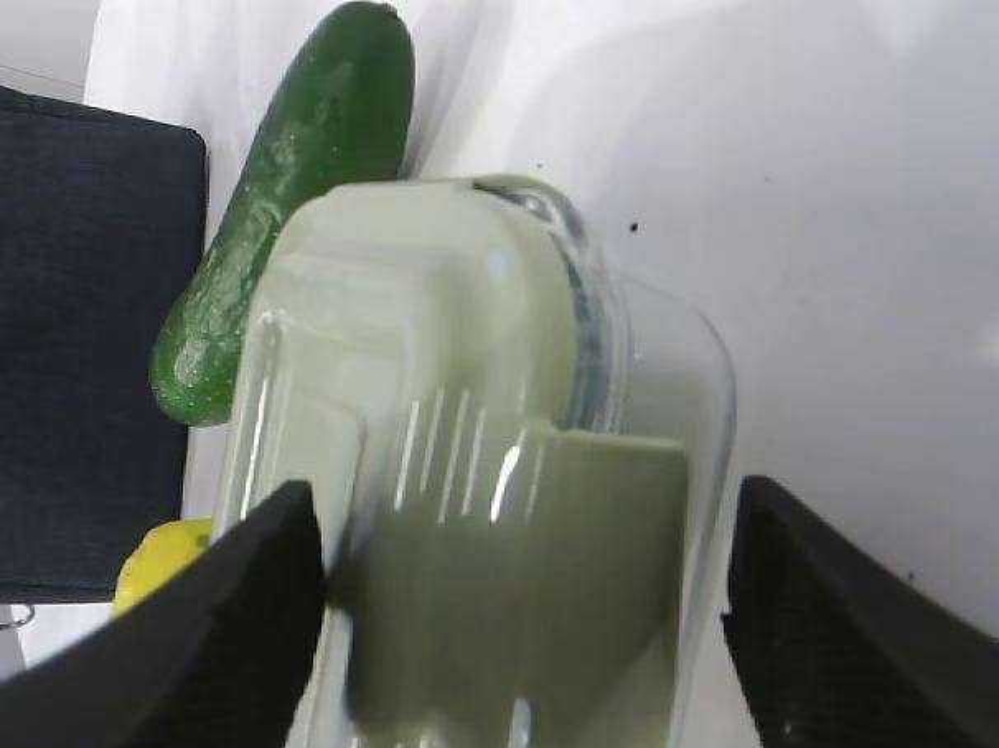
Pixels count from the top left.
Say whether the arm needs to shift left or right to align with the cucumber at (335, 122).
left
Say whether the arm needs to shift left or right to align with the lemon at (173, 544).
left
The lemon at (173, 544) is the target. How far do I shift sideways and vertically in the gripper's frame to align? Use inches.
left 5 / down 4
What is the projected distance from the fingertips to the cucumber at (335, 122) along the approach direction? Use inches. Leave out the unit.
5
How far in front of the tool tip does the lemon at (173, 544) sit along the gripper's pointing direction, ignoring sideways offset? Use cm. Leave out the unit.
14
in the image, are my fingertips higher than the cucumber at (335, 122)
no
